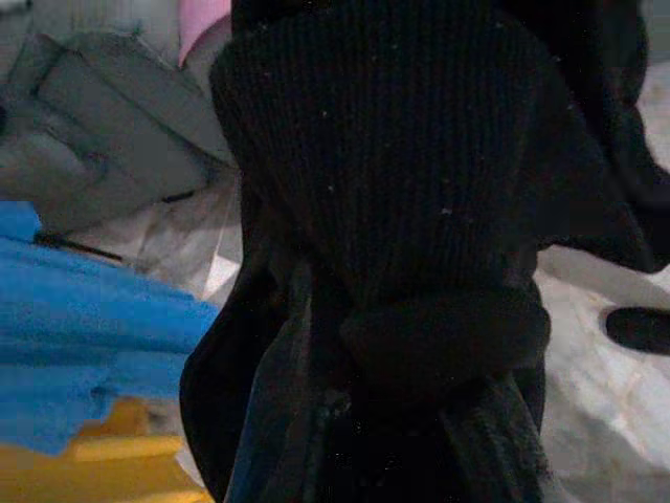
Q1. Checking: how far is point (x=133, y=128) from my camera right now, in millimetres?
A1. 889

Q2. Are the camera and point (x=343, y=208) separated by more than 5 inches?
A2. No.

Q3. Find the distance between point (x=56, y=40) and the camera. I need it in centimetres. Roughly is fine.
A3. 68

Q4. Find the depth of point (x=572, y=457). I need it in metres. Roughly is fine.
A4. 0.61

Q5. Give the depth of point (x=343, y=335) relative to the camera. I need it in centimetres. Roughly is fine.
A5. 6

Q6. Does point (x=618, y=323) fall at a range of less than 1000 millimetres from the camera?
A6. Yes.

